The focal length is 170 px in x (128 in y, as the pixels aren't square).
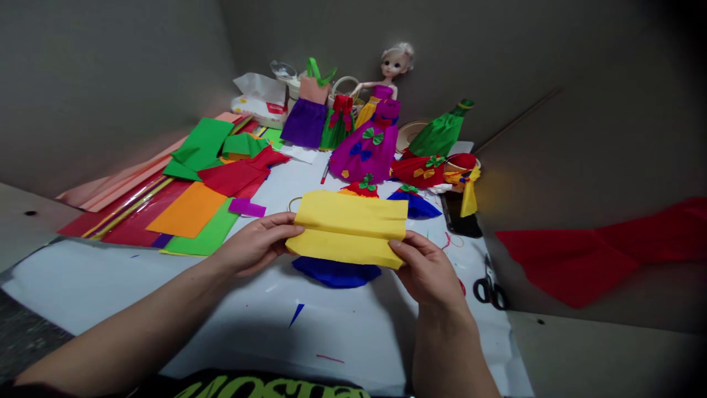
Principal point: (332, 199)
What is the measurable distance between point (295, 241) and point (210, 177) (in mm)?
288

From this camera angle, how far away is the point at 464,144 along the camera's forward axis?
0.53 m

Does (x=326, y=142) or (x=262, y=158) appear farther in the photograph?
(x=326, y=142)

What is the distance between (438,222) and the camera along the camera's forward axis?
427mm

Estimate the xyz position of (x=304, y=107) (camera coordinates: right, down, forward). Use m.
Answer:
(-0.070, -0.309, 0.433)

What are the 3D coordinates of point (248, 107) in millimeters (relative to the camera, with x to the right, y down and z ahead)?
(-248, -361, 510)

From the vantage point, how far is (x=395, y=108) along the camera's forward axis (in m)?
0.33

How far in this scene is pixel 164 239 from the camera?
0.28 m

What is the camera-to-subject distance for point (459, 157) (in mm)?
488

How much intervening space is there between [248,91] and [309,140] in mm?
249

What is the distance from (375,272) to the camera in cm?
29.3

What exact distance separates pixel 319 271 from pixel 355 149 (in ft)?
1.08

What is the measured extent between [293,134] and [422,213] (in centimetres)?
43.7

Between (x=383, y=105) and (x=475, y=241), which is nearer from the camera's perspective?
(x=383, y=105)

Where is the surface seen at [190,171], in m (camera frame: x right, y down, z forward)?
(-0.286, -0.074, 0.346)

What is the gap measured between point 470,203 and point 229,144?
2.049 ft

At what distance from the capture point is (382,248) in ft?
0.73

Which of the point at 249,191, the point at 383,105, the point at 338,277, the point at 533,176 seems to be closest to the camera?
the point at 338,277

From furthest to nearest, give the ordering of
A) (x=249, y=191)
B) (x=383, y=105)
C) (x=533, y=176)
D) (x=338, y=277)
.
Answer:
(x=533, y=176) → (x=249, y=191) → (x=383, y=105) → (x=338, y=277)

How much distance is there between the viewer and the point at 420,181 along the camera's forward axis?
0.47 meters

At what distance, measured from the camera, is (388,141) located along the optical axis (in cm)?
36.5

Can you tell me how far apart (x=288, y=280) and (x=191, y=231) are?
0.20 m

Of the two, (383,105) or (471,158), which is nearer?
(383,105)
